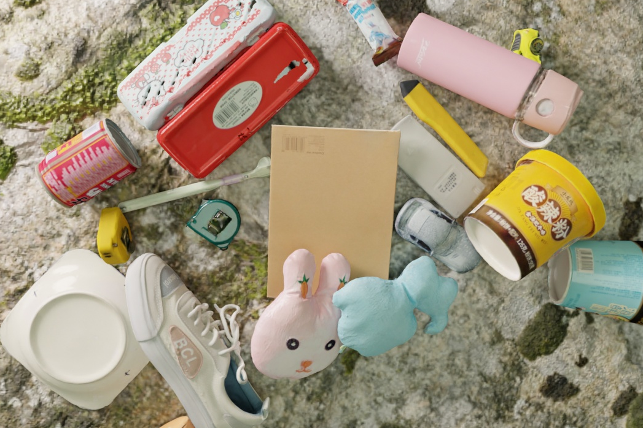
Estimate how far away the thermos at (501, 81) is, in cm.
63.3
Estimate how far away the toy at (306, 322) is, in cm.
65.8
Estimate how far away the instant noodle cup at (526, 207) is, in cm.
64.3
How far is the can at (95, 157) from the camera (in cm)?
63.1
